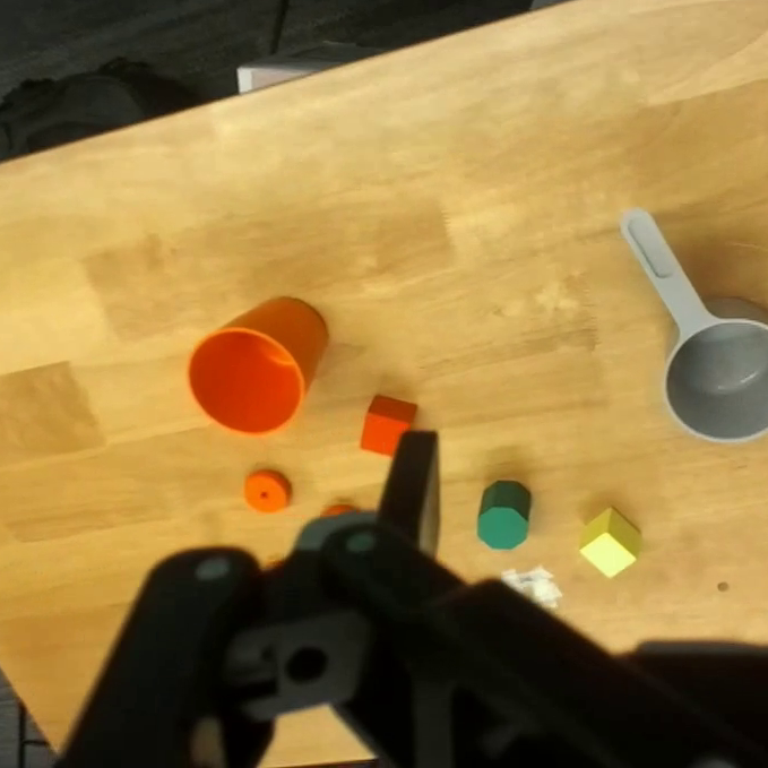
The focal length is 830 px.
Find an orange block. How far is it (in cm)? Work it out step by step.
Position in the image: (393, 413)
Edge pixels: (380, 452), (395, 399)
Size in pixels = √((395 − 380)² + (452 − 399)²) = 55 px
True size ≈ 4.0 cm
Depth = focal length × true size ÷ size in pixels = 830 × 4.0 ÷ 55 = 60.4 cm
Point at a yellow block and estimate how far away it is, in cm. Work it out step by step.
Position in the image: (609, 534)
Edge pixels: (590, 523), (633, 563)
Size in pixels = √((633 − 590)² + (563 − 523)²) = 59 px
True size ≈ 4.3 cm
Depth = focal length × true size ÷ size in pixels = 830 × 4.3 ÷ 59 = 60.5 cm
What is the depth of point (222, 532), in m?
0.694
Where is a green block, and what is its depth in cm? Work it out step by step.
Position in the image: (503, 520)
Edge pixels: (500, 549), (507, 480)
Size in pixels = √((507 − 500)² + (549 − 480)²) = 69 px
True size ≈ 5.1 cm
Depth = focal length × true size ÷ size in pixels = 830 × 5.1 ÷ 69 = 61.3 cm
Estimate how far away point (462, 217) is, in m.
0.555
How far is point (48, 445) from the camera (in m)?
0.675
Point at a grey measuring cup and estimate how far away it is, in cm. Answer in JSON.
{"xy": [734, 368], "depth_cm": 57.4}
